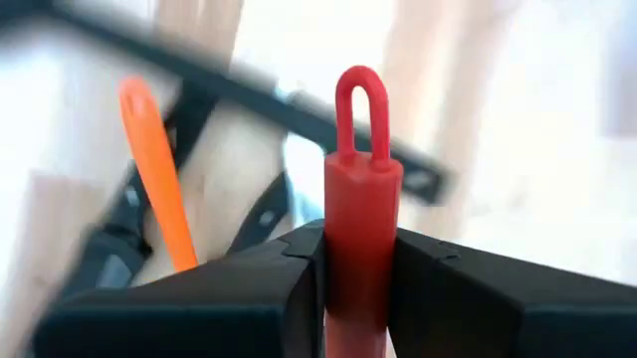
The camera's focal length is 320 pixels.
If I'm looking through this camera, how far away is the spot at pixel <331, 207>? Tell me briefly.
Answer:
Close to 81 mm.
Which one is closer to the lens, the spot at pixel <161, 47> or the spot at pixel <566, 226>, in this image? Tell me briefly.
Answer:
The nearer one is the spot at pixel <161, 47>.
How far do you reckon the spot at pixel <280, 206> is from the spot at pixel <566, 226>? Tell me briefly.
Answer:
~212 mm
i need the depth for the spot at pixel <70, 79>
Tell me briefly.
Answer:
The depth is 180 mm.
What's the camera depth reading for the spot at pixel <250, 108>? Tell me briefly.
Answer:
Maybe 193 mm.
